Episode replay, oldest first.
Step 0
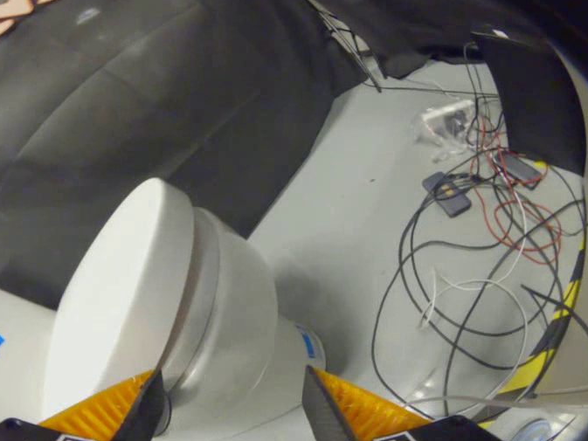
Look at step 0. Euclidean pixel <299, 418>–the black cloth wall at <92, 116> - 0.763 metres
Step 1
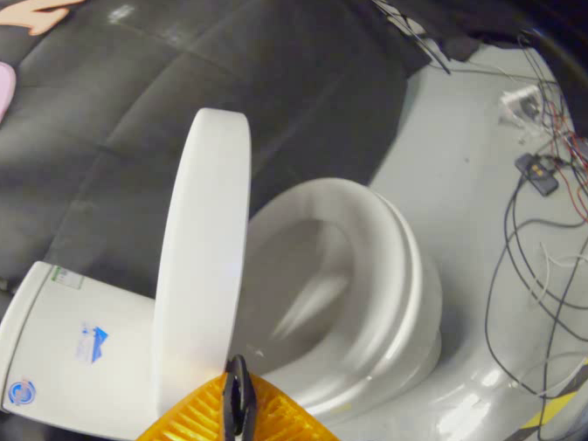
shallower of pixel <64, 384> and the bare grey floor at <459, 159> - pixel <64, 384>
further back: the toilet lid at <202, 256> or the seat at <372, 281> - the seat
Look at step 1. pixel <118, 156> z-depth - 0.505 metres
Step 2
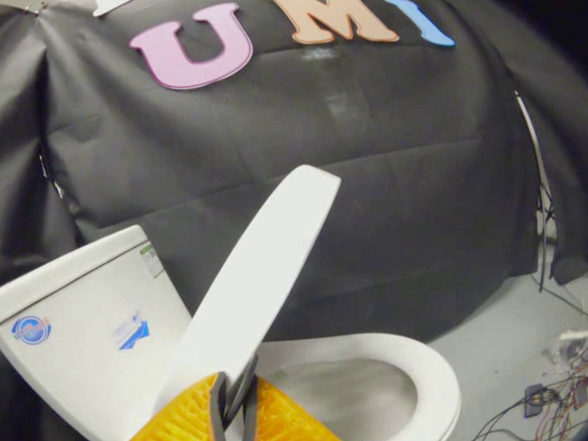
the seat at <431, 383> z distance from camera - 0.216 metres
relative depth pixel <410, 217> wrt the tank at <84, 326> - 0.420 metres
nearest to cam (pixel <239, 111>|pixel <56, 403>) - pixel <56, 403>
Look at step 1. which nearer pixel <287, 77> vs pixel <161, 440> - pixel <161, 440>
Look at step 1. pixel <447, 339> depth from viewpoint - 0.384 metres
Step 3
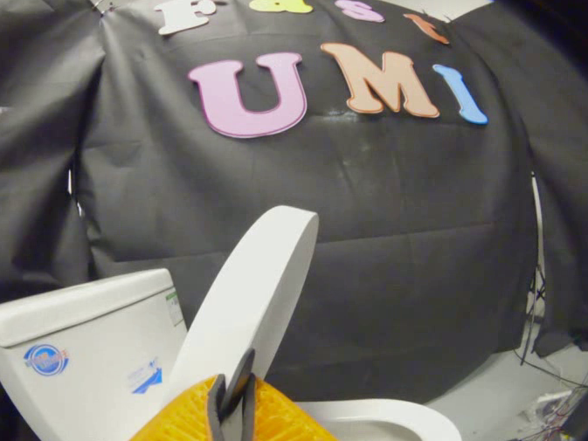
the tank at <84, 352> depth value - 0.198 metres
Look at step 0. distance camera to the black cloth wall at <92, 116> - 0.465 metres
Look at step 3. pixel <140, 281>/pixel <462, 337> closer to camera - pixel <140, 281>
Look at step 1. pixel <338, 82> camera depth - 0.651 metres
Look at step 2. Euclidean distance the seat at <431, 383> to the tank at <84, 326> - 0.389 metres
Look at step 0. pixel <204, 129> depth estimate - 0.630 metres
